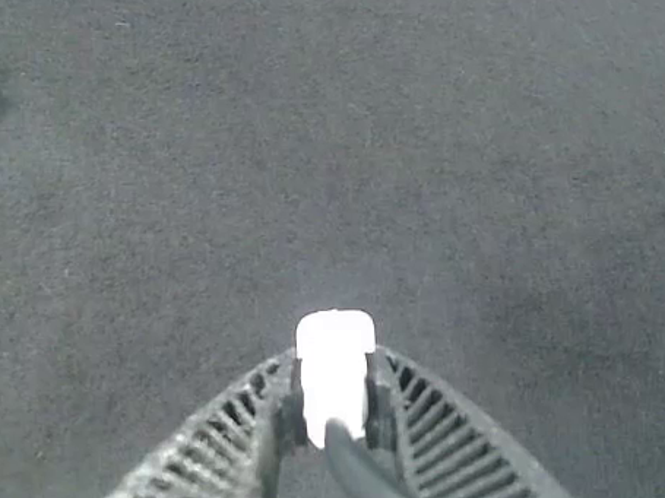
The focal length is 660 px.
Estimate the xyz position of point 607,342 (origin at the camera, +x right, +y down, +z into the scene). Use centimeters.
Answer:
(10.0, 3.4, 23.4)

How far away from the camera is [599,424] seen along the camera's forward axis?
0.224 meters

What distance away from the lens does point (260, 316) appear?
24.2cm

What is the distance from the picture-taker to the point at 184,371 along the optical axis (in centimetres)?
23.5

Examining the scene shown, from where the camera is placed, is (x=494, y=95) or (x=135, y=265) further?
(x=494, y=95)

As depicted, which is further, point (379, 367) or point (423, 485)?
point (379, 367)

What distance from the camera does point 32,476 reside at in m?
0.224

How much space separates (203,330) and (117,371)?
3.2 centimetres

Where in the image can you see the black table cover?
(531, 138)

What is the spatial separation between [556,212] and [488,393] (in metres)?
0.077

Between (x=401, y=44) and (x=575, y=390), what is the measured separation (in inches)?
6.25

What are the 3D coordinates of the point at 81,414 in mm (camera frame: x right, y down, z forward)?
(-85, 56, 231)

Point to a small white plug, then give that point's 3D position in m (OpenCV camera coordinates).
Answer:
(336, 349), at (0.001, 0.020, 0.128)

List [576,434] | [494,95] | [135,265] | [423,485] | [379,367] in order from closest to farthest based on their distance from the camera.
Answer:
[423,485] → [379,367] → [576,434] → [135,265] → [494,95]

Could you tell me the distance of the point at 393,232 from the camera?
0.830ft

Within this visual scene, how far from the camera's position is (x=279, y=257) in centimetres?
25.1

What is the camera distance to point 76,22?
293mm

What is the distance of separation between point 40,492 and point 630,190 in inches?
9.41

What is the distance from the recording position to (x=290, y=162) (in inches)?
10.46
